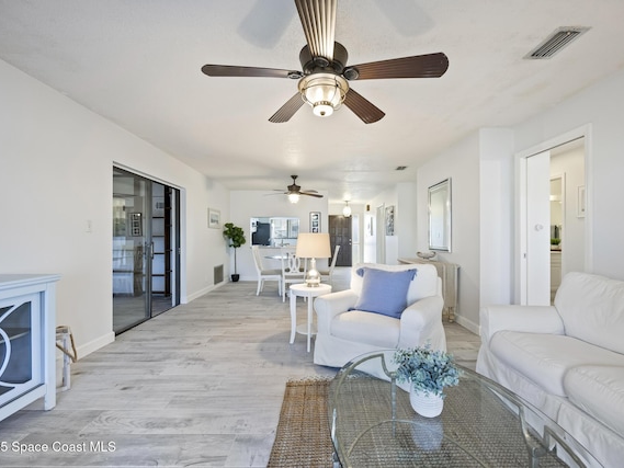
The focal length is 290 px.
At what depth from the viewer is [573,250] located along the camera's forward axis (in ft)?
13.8

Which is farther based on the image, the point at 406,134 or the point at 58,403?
the point at 406,134

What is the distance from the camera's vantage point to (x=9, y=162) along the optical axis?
2133 millimetres

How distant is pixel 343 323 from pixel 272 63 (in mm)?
2006

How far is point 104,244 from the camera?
123 inches

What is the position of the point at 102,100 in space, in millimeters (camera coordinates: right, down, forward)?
(-1847, -1183, 2644)

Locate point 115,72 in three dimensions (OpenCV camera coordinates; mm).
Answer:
(-1439, -1184, 2196)

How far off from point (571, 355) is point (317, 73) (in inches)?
81.8

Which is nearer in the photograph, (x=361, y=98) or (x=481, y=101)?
(x=361, y=98)

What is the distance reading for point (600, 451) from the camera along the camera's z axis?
129cm

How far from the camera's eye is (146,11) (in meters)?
1.59

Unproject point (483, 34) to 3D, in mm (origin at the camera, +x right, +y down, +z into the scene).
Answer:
(1019, -1186, 1729)

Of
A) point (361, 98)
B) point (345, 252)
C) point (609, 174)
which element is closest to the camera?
point (361, 98)

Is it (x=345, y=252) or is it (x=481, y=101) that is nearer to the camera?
(x=481, y=101)

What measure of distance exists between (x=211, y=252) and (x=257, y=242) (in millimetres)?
1488

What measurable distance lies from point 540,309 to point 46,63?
12.8 feet

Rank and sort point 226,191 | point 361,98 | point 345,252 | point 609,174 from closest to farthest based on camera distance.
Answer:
point 361,98 < point 609,174 < point 226,191 < point 345,252

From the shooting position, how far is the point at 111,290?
126 inches

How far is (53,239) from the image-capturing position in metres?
2.48

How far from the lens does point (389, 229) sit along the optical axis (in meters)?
7.55

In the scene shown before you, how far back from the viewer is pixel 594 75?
2186 mm

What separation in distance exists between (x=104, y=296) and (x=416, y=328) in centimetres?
307

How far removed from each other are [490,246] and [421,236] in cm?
180
